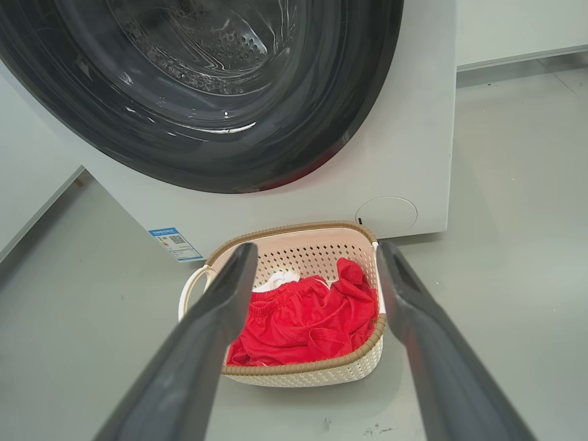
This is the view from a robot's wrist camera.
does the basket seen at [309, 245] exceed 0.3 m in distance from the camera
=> yes
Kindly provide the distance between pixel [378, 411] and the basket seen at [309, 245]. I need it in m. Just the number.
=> 0.277
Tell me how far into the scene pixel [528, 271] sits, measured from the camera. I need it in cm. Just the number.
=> 47.0
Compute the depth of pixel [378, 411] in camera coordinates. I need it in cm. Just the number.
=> 39.7
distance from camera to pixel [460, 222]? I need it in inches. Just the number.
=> 23.5
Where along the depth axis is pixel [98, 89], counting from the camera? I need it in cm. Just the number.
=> 46.1
